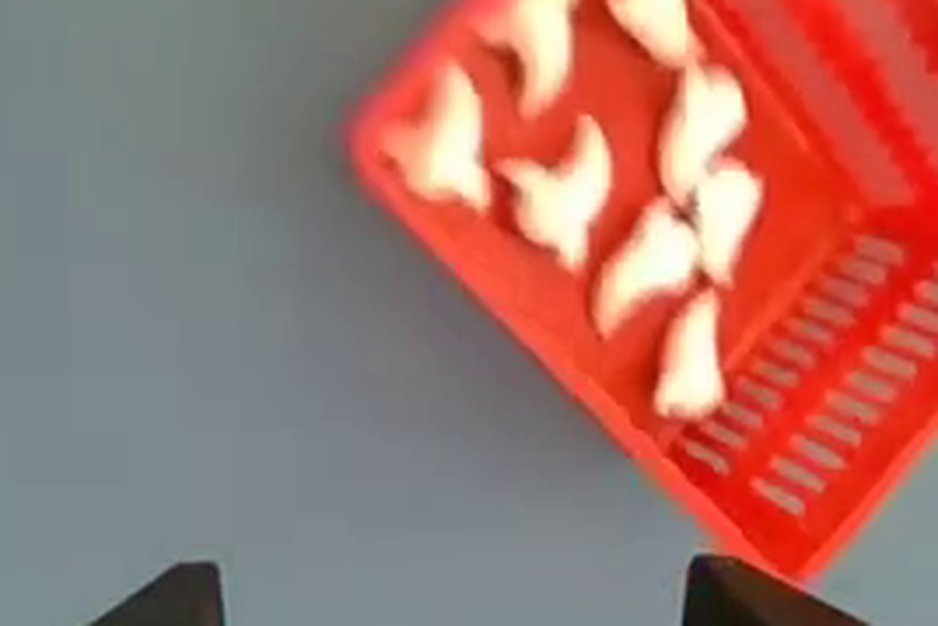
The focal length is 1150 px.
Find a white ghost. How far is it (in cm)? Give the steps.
Location: (565, 194)
Endpoints: (520, 230), (609, 175)
Size in pixels = sqrt((609 - 520)**2 + (230 - 175)**2) = 105 px
Actual size ~ 2.5 cm
Distance from the camera = focal length * actual size / size in pixels = 1150 * 2.5 / 105 = 27.4 cm
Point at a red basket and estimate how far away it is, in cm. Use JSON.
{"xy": [915, 250], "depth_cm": 28.4}
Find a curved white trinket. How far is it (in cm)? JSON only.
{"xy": [533, 26], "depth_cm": 24.4}
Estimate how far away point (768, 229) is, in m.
0.29
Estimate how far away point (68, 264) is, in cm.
23.7
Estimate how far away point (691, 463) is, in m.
0.29
